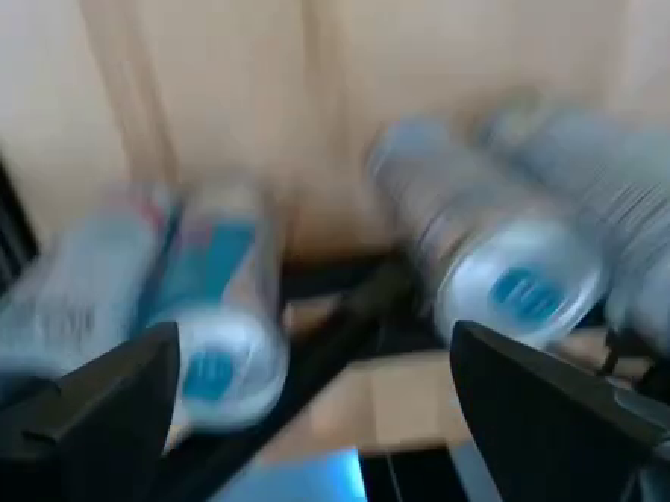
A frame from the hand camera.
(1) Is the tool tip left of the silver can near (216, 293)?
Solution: No
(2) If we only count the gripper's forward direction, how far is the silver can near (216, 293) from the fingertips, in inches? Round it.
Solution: 2 inches
